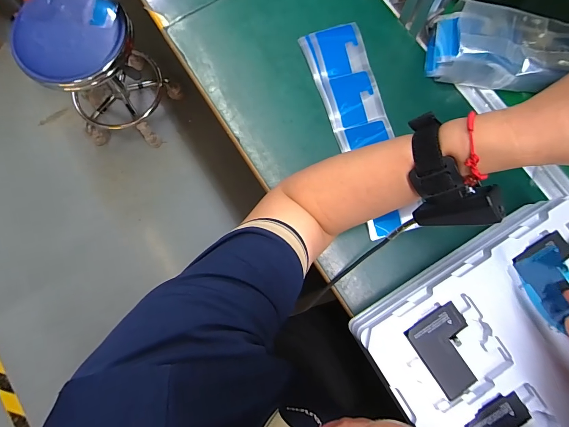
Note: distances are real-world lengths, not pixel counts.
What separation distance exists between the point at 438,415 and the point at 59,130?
149.0 cm

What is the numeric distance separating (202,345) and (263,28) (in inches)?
17.38

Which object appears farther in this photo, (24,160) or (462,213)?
(24,160)

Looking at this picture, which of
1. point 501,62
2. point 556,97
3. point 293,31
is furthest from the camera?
point 293,31

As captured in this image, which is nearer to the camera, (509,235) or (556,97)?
(556,97)

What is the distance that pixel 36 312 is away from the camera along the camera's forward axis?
1.060 meters

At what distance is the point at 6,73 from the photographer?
122.0 cm

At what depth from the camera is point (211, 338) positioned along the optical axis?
0.616 ft

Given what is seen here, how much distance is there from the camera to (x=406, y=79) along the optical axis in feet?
1.470

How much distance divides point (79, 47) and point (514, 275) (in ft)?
3.481

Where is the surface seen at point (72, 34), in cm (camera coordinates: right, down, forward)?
(-56.0, -47.3, 83.3)

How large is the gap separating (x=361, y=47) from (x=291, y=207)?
278 mm

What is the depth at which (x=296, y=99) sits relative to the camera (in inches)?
17.45

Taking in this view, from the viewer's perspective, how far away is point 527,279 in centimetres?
33.0

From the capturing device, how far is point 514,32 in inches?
15.73

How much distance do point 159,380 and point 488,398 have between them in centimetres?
31.4

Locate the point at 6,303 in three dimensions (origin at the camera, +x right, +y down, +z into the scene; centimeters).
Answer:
(-92.6, 30.1, 105.2)

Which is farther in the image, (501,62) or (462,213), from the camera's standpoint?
(501,62)

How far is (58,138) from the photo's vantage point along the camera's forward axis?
1239 mm

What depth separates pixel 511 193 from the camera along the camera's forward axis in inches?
16.27

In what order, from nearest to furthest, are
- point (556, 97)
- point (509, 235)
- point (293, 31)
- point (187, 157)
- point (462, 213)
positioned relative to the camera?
point (556, 97) → point (462, 213) → point (509, 235) → point (293, 31) → point (187, 157)

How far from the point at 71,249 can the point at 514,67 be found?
134.5 centimetres

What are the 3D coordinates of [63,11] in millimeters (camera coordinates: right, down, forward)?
(-586, -535, 836)
